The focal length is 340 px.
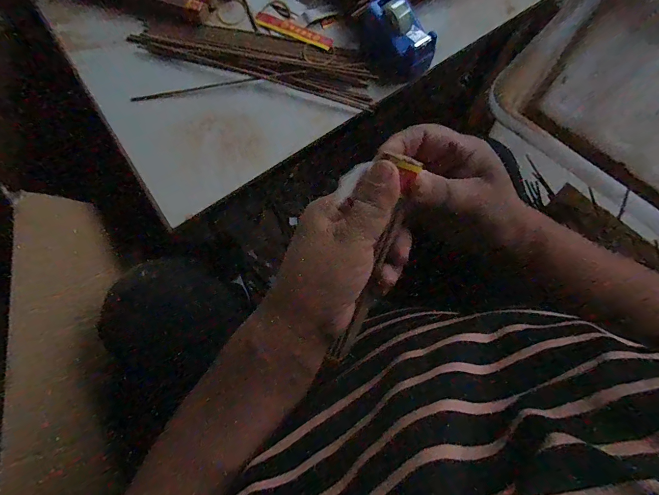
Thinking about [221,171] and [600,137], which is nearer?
[221,171]

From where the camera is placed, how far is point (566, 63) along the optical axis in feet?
2.57

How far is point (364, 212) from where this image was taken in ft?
0.62

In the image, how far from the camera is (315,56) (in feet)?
1.48

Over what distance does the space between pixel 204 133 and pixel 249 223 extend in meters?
0.13

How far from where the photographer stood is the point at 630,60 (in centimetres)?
71.9

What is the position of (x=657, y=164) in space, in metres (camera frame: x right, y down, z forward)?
(0.754, -0.196, 0.806)

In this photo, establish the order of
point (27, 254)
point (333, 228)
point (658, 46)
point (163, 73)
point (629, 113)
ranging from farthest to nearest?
1. point (629, 113)
2. point (658, 46)
3. point (163, 73)
4. point (27, 254)
5. point (333, 228)

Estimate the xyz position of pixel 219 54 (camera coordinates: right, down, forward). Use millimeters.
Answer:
(-152, -265, 449)

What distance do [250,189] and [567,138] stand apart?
0.89m

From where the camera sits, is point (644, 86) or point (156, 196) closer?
point (156, 196)

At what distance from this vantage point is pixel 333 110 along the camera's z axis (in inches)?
17.04

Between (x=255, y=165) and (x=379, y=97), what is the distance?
0.19m

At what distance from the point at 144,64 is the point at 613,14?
0.87m

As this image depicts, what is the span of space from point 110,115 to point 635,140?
1.07 metres

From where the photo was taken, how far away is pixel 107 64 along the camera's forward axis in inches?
17.68

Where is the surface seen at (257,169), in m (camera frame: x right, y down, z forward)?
(-0.093, -0.102, 0.429)

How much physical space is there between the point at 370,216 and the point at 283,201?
26.4cm

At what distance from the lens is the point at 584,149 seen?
2.929ft

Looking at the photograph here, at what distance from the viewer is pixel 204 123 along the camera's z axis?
1.437 ft

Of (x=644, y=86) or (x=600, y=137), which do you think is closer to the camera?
(x=644, y=86)

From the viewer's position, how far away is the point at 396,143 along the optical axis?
0.21m

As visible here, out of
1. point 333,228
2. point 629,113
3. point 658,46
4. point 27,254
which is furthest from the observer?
point 629,113
